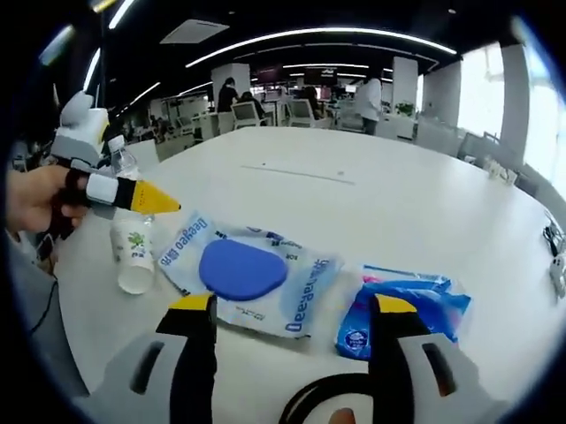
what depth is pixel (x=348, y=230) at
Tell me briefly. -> Along the camera's viewing axis, pixel (x=348, y=230) is 26 centimetres out.
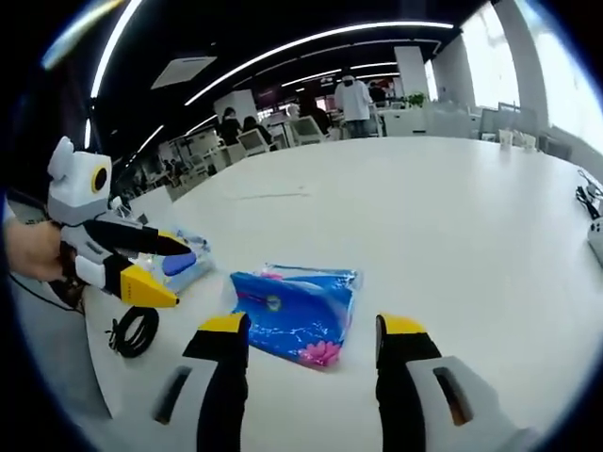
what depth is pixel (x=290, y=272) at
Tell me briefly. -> Along the camera's viewing axis, pixel (x=290, y=272) is 24 centimetres out.
